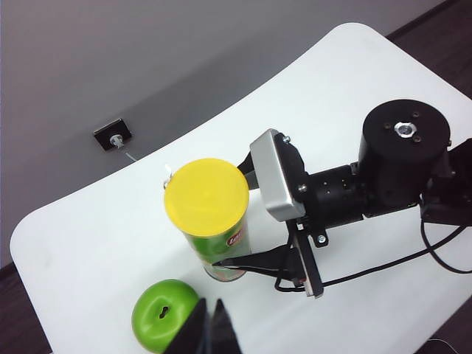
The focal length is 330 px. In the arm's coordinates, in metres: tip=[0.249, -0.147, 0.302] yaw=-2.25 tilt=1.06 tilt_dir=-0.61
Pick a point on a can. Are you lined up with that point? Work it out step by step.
Can: pixel (207, 193)
Where the gripper would land if lowered straight down: below the image
Error right in the image: about -0.035 m
Error up in the image: about 0.114 m
Image right, in the arm's axes = (cos(yaw), sin(yaw)) = (cos(-2.25), sin(-2.25)) = (-0.628, -0.778)
Image up, in the arm's axes = (-sin(yaw), cos(yaw)) = (0.778, -0.628)
Move = error right * image right + error up * image up = -0.035 * (-0.628, -0.778) + 0.114 * (0.778, -0.628) = (0.111, -0.044) m
Goal = tip + move = (0.249, -0.147) + (0.111, -0.044) = (0.360, -0.191) m
Length of the move = sqrt(0.111^2 + (-0.044)^2) = 0.119 m
Lined up (within 0.02 m)? 0.119 >= 0.02, so no
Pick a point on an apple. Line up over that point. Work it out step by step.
Apple: pixel (163, 309)
Where the gripper would land if lowered straight down: below the image
Error right in the image: about -0.106 m
Error up in the image: about 0.048 m
Image right, in the arm's axes = (cos(yaw), sin(yaw)) = (cos(-2.25), sin(-2.25)) = (-0.628, -0.778)
Image up, in the arm's axes = (-sin(yaw), cos(yaw)) = (0.778, -0.628)
Move = error right * image right + error up * image up = -0.106 * (-0.628, -0.778) + 0.048 * (0.778, -0.628) = (0.104, 0.052) m
Goal = tip + move = (0.249, -0.147) + (0.104, 0.052) = (0.353, -0.095) m
Length of the move = sqrt(0.104^2 + 0.052^2) = 0.116 m
Lined up to begin with (within 0.02 m)? 0.116 >= 0.02, so no
